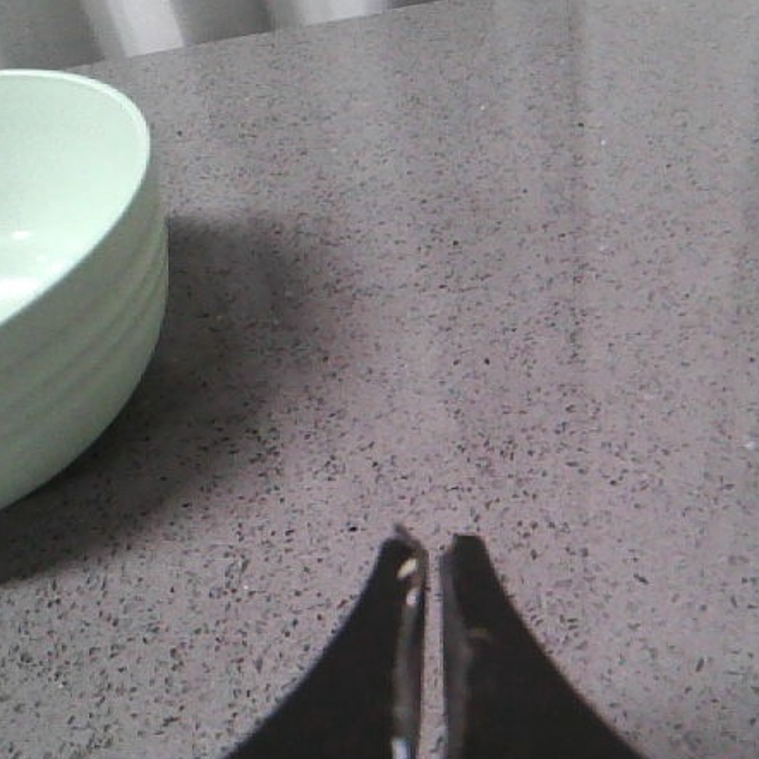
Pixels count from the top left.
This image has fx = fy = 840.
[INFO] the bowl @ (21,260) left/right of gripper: left
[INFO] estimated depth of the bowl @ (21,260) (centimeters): 35.9
